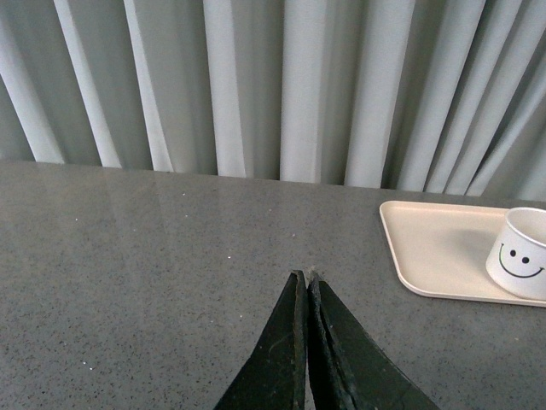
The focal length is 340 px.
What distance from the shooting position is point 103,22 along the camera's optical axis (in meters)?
0.568

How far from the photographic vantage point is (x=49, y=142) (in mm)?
708

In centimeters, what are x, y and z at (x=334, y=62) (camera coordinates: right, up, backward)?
(10.5, 24.6, -56.6)

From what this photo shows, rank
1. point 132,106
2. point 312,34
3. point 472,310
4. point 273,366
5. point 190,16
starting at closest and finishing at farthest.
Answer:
point 273,366, point 472,310, point 312,34, point 190,16, point 132,106

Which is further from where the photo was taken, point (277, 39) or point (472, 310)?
point (277, 39)

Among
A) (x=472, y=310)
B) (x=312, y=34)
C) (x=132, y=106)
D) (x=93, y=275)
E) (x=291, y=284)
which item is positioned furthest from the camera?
(x=132, y=106)

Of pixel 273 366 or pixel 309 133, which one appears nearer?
pixel 273 366

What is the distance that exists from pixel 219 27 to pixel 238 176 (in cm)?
27.1

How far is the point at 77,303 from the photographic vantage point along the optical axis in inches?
15.75

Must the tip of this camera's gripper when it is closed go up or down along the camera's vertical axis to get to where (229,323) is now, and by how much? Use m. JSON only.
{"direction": "down", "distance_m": 0.105}

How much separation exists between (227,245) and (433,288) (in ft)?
0.933

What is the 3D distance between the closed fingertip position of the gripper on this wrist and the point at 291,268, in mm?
361

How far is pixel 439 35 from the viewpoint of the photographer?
1.675ft

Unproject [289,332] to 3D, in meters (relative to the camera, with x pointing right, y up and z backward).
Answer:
(0.004, -0.026, -0.072)

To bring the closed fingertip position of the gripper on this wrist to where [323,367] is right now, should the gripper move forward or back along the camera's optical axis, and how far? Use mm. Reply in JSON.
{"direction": "back", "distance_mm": 26}

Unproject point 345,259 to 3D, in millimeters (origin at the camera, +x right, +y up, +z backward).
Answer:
(102, -69, -478)

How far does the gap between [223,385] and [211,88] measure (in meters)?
0.479

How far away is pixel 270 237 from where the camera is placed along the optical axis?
51.6 centimetres

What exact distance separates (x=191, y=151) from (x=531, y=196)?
2.170 feet

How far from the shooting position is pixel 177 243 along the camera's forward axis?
50.2 cm

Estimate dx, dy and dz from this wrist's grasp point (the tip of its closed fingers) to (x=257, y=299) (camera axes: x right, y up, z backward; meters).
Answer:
(-0.027, -0.086, -0.308)

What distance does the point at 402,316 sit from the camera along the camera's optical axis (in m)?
0.392

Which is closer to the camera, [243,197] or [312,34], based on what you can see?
[312,34]

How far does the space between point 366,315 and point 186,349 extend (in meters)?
0.203

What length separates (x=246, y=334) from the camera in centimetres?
36.6

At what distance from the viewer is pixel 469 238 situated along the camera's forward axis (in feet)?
1.721

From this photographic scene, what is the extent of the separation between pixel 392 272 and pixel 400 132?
298mm
